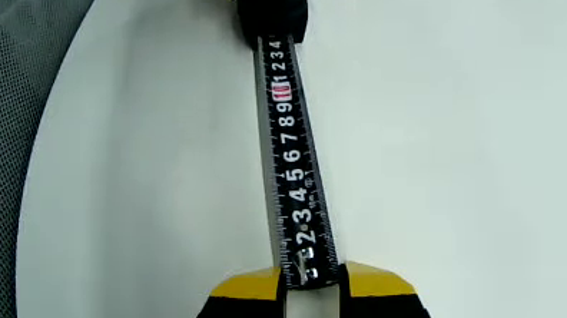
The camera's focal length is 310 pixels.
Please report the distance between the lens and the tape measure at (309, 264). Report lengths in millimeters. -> 118 mm
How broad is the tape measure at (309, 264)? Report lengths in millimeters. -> 22 mm
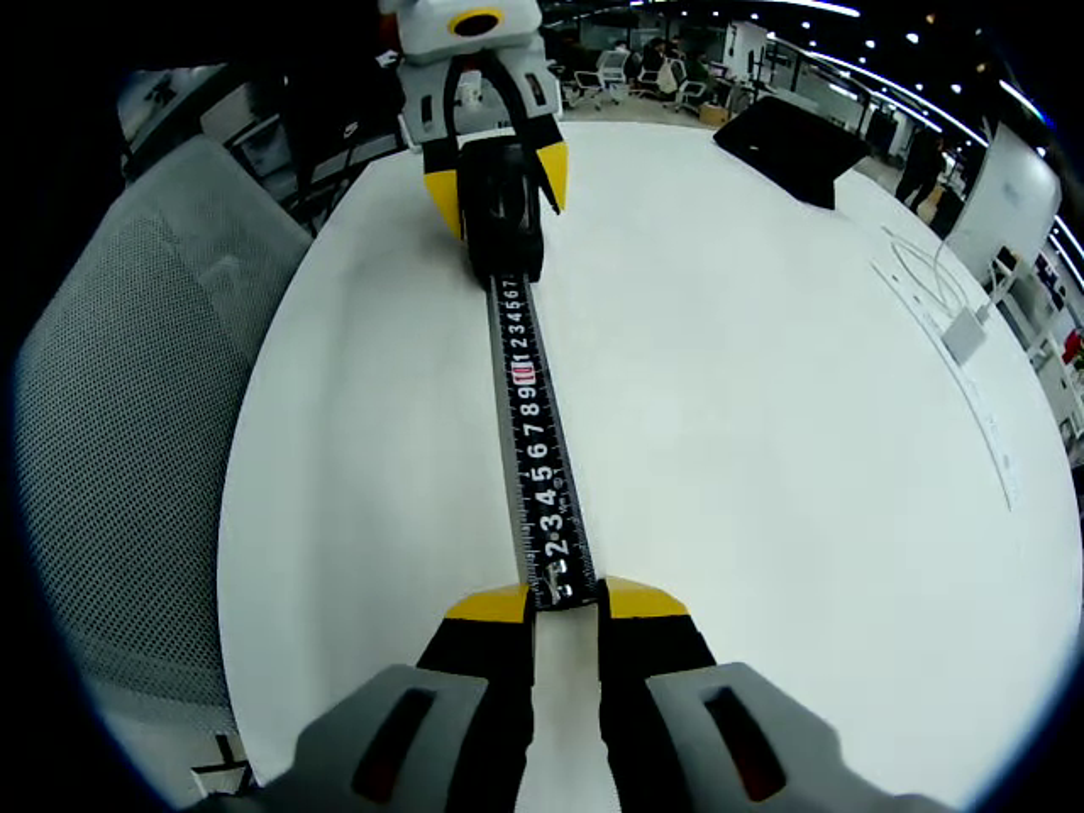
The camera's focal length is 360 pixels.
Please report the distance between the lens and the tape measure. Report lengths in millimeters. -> 132 mm
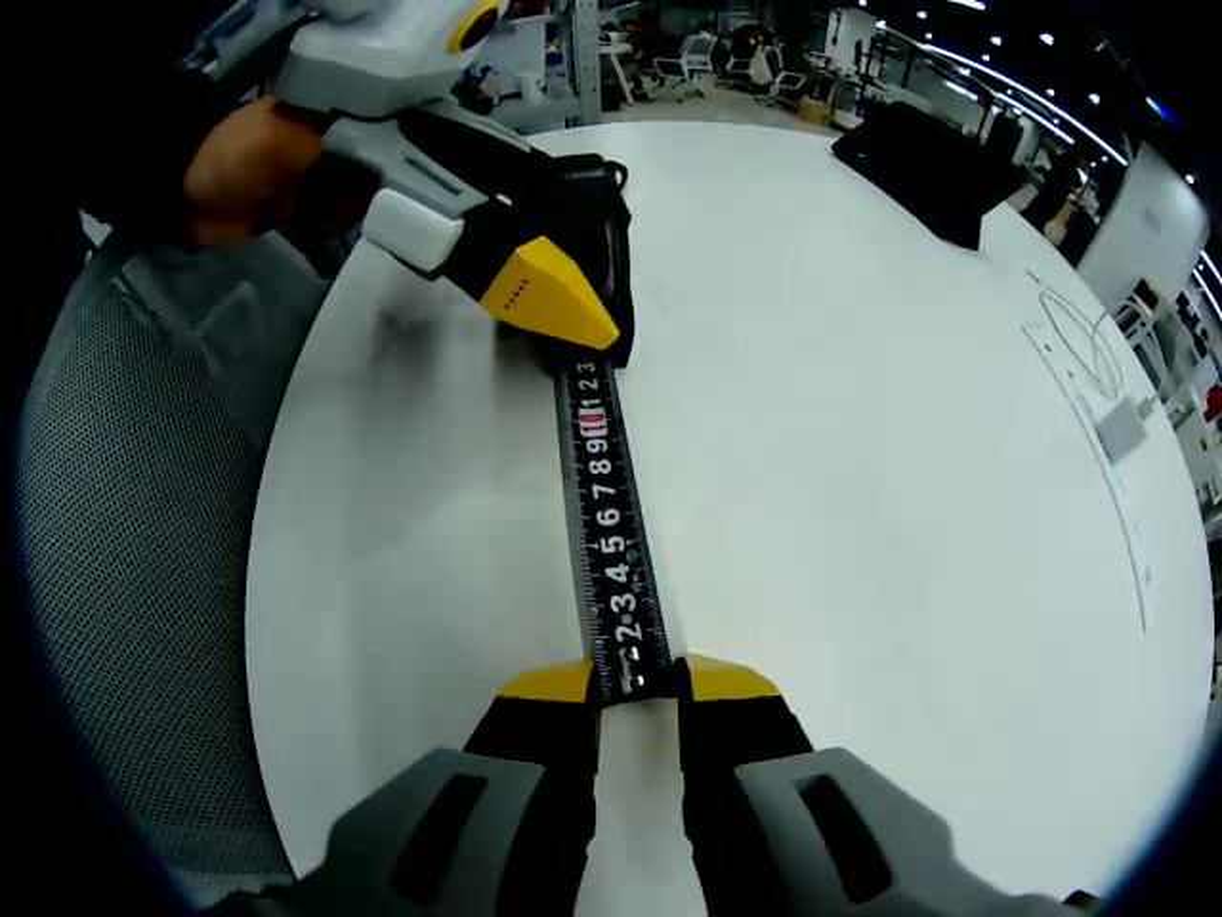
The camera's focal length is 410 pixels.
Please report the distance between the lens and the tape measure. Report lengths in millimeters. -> 125 mm
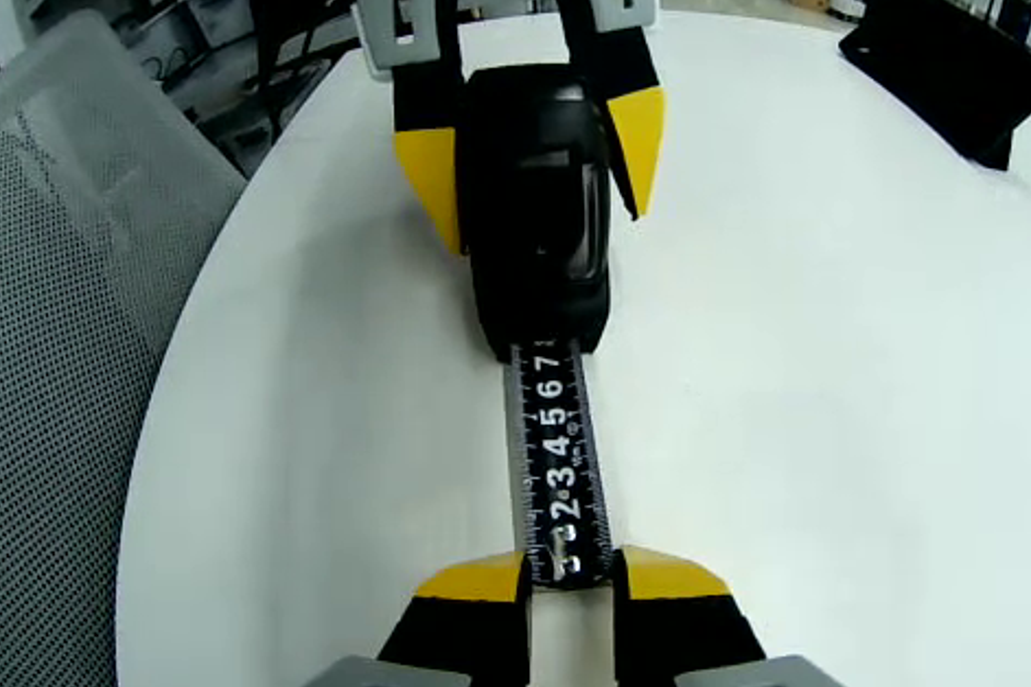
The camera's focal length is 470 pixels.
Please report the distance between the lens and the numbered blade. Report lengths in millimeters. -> 137 mm
